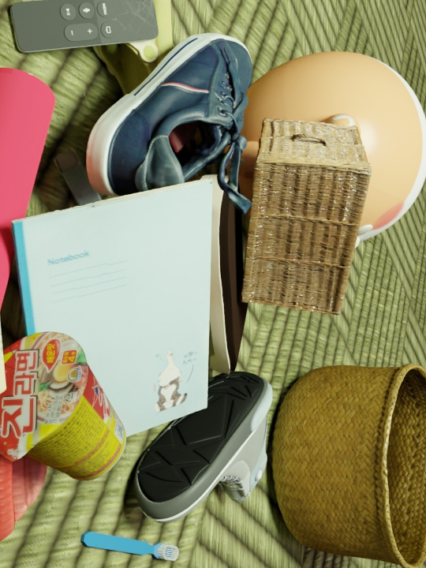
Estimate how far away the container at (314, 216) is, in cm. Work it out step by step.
Opposite edges: (318, 122), (295, 309)
Physical span across the view: about 20.9 cm
Apparent span = sqrt((318 - 295)^2 + (309 - 122)^2) = 188 px
Focal length: about 720 px
Depth = focal length * physical span / apparent span = 720 * 20.9 / 188 = 80.0 cm
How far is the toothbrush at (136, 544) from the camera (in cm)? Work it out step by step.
Opposite edges: (81, 537), (178, 554)
Physical span across the view: about 10.7 cm
Apparent span = sqrt((178 - 81)^2 + (554 - 537)^2) = 98 px
Depth = focal length * physical span / apparent span = 720 * 10.7 / 98 = 78.6 cm
